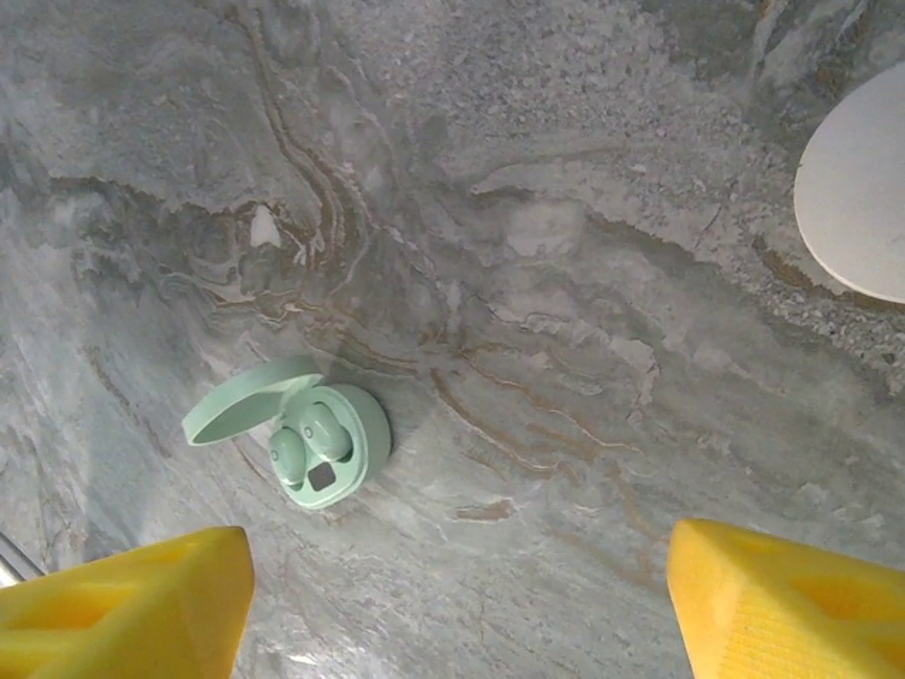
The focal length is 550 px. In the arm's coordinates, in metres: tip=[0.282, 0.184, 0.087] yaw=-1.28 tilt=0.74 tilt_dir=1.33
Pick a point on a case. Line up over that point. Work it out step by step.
Case: pixel (290, 439)
Going straight down, the gripper lands at: (624, 448)
Offset right in the picture ≈ -0.120 m
Offset up in the picture ≈ -0.010 m
Picture right, in the arm's axes = (cos(yaw), sin(yaw)) = (cos(-1.28), sin(-1.28)) = (0.287, -0.958)
Picture up, in the arm's axes = (-sin(yaw), cos(yaw)) = (0.958, 0.287)
Move = offset right * picture right + offset up * picture up = -0.120 * (0.287, -0.958) + (-0.010) * (0.958, 0.287) = (-0.044, 0.112) m
New position = tip + move = (0.282, 0.184) + (-0.044, 0.112) = (0.238, 0.296) m
Length of the move = sqrt((-0.044)^2 + 0.112^2) = 0.120 m
Lined up to begin with (within 0.02 m)? 0.120 >= 0.02, so no
